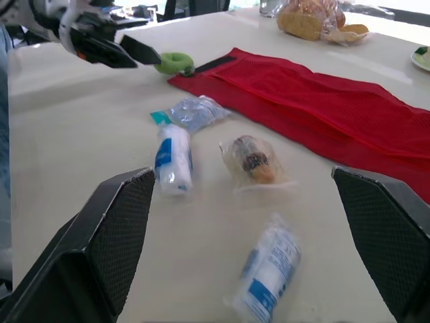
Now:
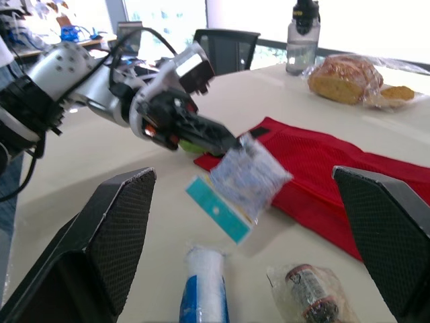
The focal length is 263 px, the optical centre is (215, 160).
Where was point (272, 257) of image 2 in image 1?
[226, 139]
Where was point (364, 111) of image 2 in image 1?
[324, 46]
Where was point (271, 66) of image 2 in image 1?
[247, 8]
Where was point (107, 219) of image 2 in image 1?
on the gripper
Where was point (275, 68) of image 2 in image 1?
[250, 10]
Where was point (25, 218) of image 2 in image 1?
[20, 123]
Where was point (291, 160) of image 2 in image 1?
[251, 78]
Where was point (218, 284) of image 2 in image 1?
[181, 147]
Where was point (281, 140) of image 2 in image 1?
[245, 65]
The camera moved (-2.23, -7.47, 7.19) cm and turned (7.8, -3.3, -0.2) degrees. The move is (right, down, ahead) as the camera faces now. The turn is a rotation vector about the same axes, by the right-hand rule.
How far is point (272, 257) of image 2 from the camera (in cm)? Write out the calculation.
In image 1: (226, 139)
Lens distortion: small
Corrected for the turn = (226, 139) rotated by (-7.8, 3.3, 0.2) degrees = (241, 175)
Disparity in y = 175 - 257 = -82 px
Pixels from centre = 175 - 160 = 15 px
Depth = (focal length × move down - pixels from centre × move ahead) / disparity = (263 × (-7.47) - 15 × 7.19) / (-82) = (-1964.61 - 107.85) / (-82) = -2072.46 / (-82) = 25.3 cm
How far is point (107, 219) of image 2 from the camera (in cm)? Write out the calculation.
In image 1: it moves with the camera, so can't triangulate
Depth ≈ 6.4 cm
